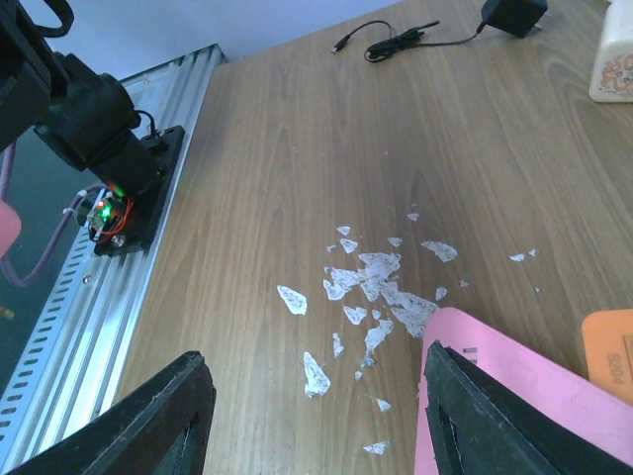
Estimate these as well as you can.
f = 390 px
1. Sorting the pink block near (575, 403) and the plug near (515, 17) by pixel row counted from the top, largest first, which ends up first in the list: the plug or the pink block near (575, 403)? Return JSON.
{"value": "the pink block"}
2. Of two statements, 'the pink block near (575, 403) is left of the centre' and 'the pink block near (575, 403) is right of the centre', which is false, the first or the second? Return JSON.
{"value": "the first"}
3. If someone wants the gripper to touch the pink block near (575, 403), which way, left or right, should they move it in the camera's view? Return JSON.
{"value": "right"}
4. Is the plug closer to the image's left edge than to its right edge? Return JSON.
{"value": "no"}
